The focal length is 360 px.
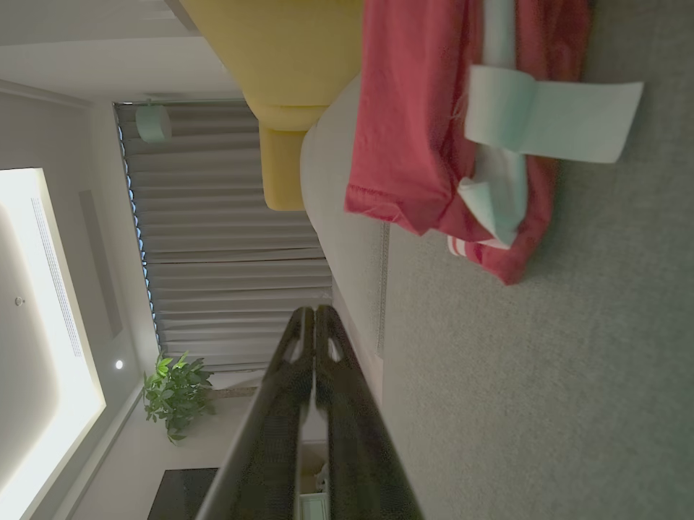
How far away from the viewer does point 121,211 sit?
3395 millimetres

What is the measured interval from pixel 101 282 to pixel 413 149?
3.933m

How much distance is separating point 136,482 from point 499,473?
3428 millimetres

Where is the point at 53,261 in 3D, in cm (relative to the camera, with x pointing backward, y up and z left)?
(-253.7, -0.4, 227.6)

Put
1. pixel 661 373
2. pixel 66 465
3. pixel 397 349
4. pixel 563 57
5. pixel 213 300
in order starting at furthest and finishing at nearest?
pixel 213 300 > pixel 66 465 > pixel 397 349 > pixel 563 57 > pixel 661 373

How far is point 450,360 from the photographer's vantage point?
0.236m

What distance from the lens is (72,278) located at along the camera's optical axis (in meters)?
2.806

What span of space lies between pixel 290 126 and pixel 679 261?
2312 millimetres

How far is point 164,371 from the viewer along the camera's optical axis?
10.745 feet

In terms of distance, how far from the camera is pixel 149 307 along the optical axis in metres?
3.696

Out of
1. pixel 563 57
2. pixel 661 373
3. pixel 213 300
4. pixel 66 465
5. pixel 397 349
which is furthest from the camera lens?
pixel 213 300

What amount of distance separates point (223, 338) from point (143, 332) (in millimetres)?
885

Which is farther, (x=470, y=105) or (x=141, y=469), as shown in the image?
(x=141, y=469)

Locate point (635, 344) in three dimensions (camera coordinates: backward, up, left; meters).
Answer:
(-0.121, -0.028, -0.094)

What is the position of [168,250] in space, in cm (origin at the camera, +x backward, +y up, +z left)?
(-361.2, 10.2, 188.6)

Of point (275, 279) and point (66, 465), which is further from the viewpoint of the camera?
point (275, 279)

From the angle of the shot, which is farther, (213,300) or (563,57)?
(213,300)

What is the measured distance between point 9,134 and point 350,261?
9.349 ft

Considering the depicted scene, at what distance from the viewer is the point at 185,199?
3.509 meters

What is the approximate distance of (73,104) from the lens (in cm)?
289.5

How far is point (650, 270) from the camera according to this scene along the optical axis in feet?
0.383

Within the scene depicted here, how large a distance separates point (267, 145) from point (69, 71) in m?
1.274

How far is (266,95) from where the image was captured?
50.23 inches
